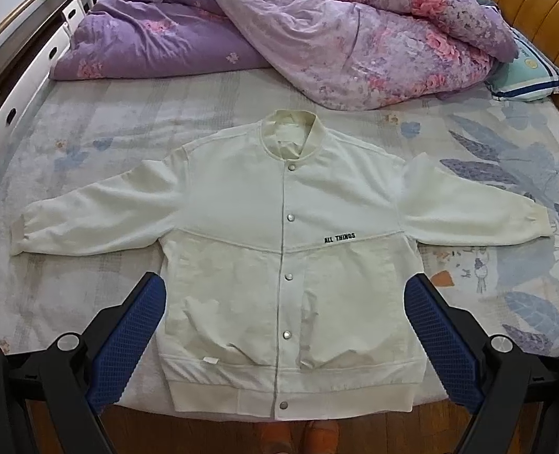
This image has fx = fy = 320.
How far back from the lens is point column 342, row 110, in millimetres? The depth is 849 millimetres.
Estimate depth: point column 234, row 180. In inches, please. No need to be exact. Close to 28 inches.
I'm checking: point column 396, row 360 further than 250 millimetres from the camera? Yep
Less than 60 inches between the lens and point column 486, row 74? Yep
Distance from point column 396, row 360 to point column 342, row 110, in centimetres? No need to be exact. approx 66 centimetres
